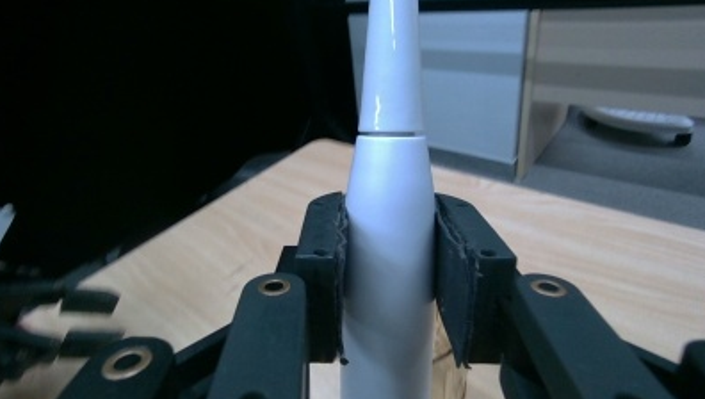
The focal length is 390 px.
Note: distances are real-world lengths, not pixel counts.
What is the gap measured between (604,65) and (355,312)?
139.6cm

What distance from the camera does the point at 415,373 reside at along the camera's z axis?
0.10 m

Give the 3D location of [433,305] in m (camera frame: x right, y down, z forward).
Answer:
(0.022, 0.028, 0.103)

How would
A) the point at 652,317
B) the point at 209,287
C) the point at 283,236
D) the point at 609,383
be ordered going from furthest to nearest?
the point at 283,236, the point at 209,287, the point at 652,317, the point at 609,383

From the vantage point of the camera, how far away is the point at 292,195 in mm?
526

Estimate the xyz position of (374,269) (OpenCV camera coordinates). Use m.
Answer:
(0.005, 0.017, 0.093)

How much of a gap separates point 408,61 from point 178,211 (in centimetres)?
146.2

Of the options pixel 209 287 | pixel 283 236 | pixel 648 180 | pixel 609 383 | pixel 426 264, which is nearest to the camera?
pixel 609 383

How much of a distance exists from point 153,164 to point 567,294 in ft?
4.52

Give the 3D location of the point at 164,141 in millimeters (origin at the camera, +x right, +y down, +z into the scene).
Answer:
(-616, -190, 1268)

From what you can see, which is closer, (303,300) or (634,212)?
(303,300)

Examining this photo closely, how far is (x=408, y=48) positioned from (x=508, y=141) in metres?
1.51

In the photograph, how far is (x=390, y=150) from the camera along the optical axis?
9.1 cm

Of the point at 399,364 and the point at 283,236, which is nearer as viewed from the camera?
the point at 399,364

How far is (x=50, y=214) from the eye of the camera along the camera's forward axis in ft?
3.39

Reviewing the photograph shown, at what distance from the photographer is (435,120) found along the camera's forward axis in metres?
1.60

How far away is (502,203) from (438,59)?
115.3cm

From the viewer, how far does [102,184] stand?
1.13 m

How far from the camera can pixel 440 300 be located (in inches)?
3.70

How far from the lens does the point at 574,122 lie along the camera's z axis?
1.87 metres

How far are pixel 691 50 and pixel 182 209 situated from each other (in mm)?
1643

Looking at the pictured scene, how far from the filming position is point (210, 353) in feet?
0.22

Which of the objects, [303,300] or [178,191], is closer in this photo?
[303,300]
